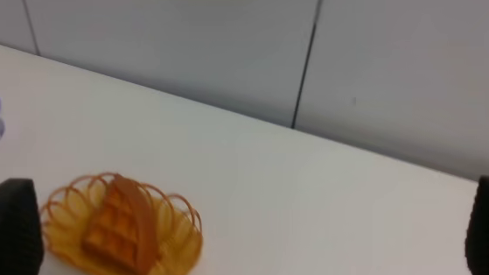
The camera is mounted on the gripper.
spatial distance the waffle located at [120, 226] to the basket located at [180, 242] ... 7 centimetres
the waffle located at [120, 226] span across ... 7 centimetres
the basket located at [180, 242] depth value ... 58 centimetres
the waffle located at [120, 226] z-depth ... 55 centimetres
